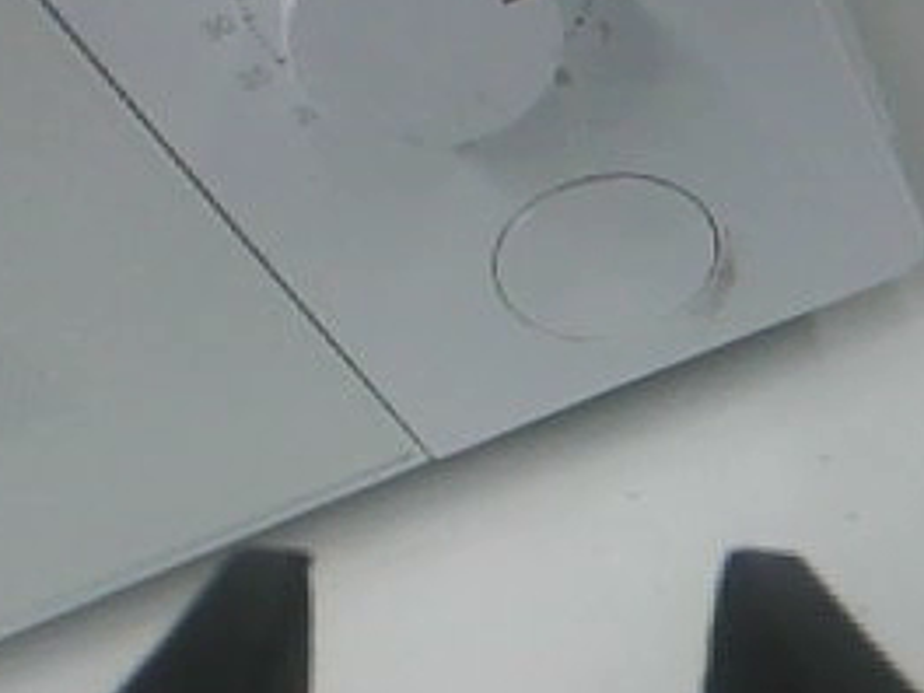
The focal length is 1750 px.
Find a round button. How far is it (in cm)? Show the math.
Position in the image: (614, 253)
Opposite edges: (503, 290), (712, 221)
Size in pixels = sqrt((712 - 503)^2 + (290 - 221)^2) = 220 px
True size ≈ 3.3 cm
Distance = focal length * true size / size in pixels = 1750 * 3.3 / 220 = 26.2 cm
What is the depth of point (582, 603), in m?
0.277
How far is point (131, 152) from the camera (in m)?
0.246
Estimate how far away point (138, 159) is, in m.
0.247
